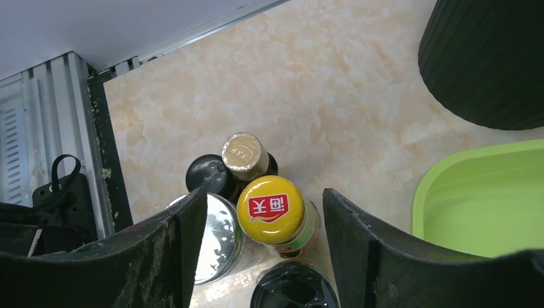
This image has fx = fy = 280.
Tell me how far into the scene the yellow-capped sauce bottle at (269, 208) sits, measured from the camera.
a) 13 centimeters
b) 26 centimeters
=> a)
